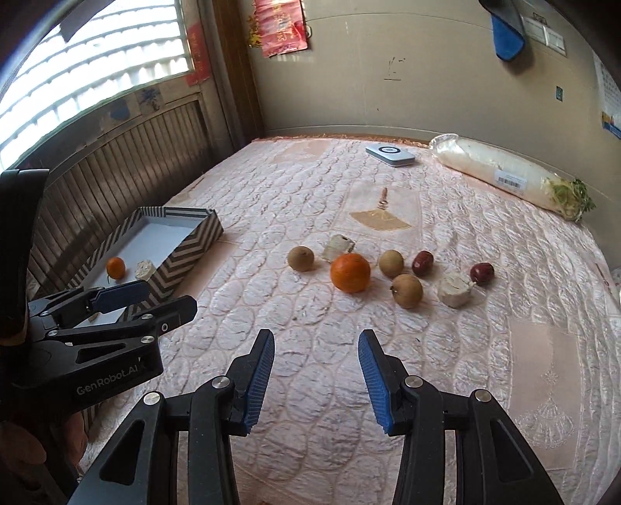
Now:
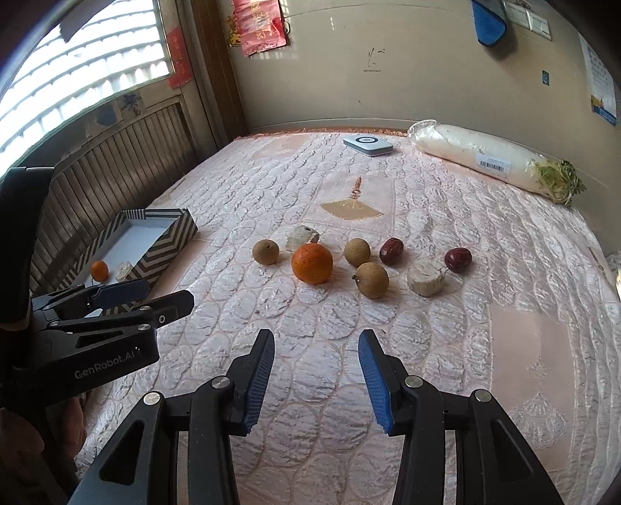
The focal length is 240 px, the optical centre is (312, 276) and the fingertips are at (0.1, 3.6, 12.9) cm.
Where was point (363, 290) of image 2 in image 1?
[399, 300]
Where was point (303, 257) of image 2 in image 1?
[344, 267]
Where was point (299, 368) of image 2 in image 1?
[340, 374]
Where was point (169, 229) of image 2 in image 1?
[196, 229]
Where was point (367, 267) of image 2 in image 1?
[405, 279]
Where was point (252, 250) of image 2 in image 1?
[287, 256]
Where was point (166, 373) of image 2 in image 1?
[197, 378]
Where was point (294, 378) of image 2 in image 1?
[335, 384]
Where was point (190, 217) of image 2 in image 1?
[217, 218]
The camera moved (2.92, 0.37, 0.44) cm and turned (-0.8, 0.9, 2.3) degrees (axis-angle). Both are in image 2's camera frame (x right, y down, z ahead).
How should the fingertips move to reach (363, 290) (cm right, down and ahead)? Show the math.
Match in image 1: (399, 300)
Lens distortion: too large to triangulate
Depth ≈ 17.8 cm
Right of the camera = (x − centre x) × depth ÷ focal length = (363 − 312) × 17.8 ÷ 240 = 3.8 cm
Down from the camera = (y − centre y) × depth ÷ focal length = (290 − 276) × 17.8 ÷ 240 = 1.0 cm
From the fingertips = (right, down, depth) − fingertips = (3.8, 1.0, 17.8) − (0.1, 3.6, 12.9) = (3.7, -2.6, 4.9) cm
Is that point where the fingertips would close? no
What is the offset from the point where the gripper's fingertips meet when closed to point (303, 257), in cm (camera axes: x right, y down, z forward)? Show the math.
Match in image 1: (344, 267)
Lens distortion: small
Corrected for the turn = (344, 267) rotated by (0.8, -0.9, -2.3) degrees = (340, 262)
Disparity in x = 340 − 303 = 37 px
Pixels from centre = 340 − 312 = 28 px
Depth = (focal length × move right − pixels from centre × move ahead) ÷ disparity = (240 × 2.92 − 28 × 0.44) ÷ 37 = (700.8 − 12.32) ÷ 37 = 688.48 ÷ 37 = 18.6 cm
Right of the camera = (x − centre x) × depth ÷ focal length = (303 − 312) × 18.6 ÷ 240 = -0.7 cm
Down from the camera = (y − centre y) × depth ÷ focal length = (257 − 276) × 18.6 ÷ 240 = -1.5 cm
From the fingertips = (right, down, depth) − fingertips = (-0.7, -1.5, 18.6) − (0.1, 3.6, 12.9) = (-0.8, -5.1, 5.7) cm
Is that point where the fingertips would close? no
